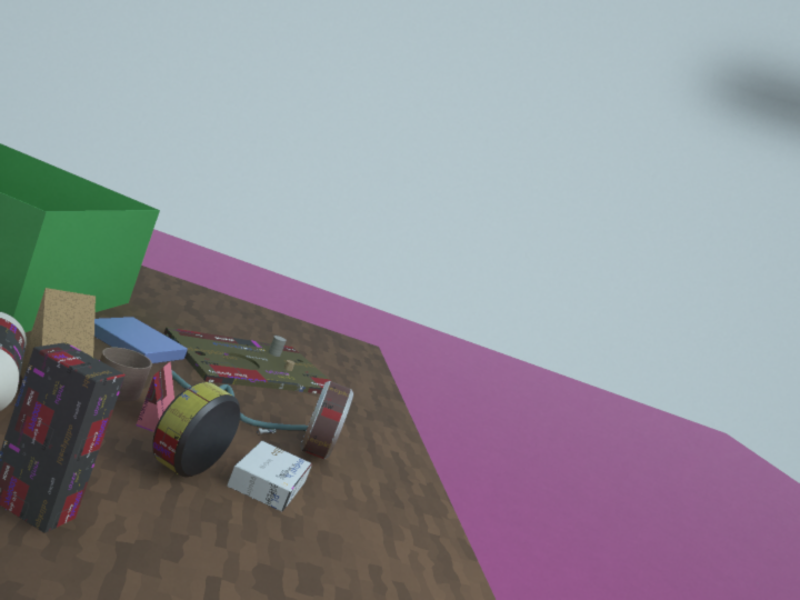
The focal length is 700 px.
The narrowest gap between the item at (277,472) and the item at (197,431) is 1.9cm.
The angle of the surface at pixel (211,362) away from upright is 90°.
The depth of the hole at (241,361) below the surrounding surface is 0.4cm.
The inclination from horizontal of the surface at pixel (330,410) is 55°.
